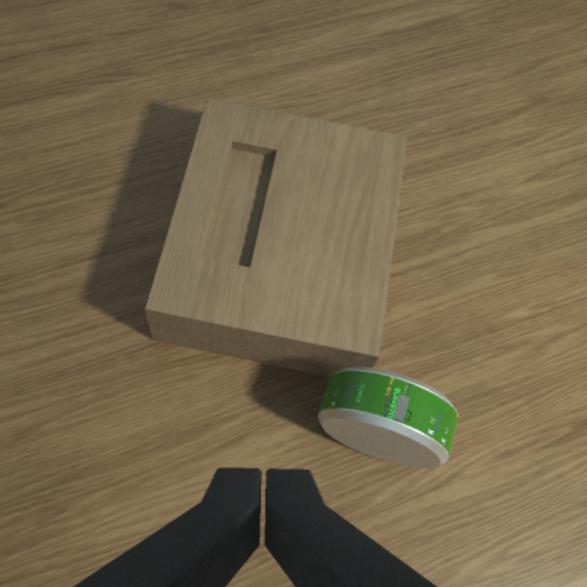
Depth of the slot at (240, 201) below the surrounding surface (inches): 0.4
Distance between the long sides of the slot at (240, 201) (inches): 1.3
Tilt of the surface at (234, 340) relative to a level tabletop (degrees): 90
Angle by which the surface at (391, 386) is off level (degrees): 12
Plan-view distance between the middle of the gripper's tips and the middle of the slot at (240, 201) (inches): 9.0
